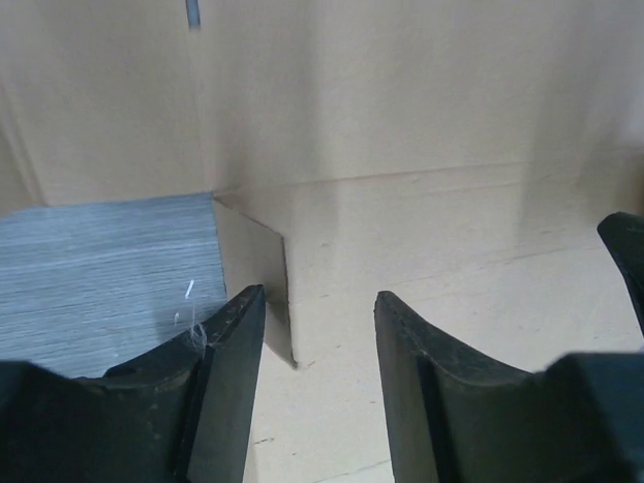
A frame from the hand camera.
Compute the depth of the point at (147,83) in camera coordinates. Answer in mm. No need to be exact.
143
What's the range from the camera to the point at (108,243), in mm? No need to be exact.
168
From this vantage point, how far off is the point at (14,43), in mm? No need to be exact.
128
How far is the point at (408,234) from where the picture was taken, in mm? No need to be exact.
212
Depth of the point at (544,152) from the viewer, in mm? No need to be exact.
211
